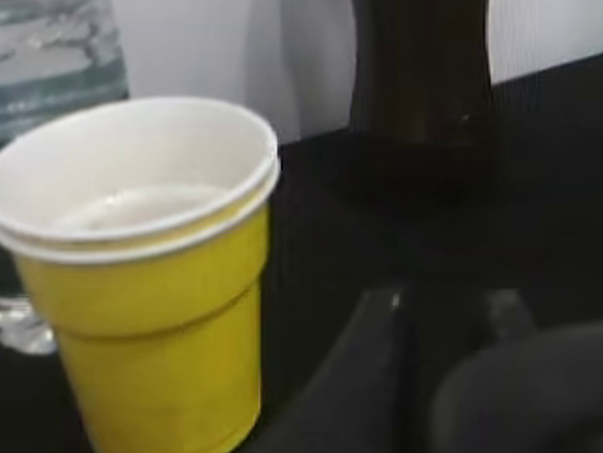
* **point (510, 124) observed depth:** 41.8cm
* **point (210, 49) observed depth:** 39.8cm
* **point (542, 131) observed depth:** 40.9cm
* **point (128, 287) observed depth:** 22.5cm
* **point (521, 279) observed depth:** 31.6cm
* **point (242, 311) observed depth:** 25.0cm
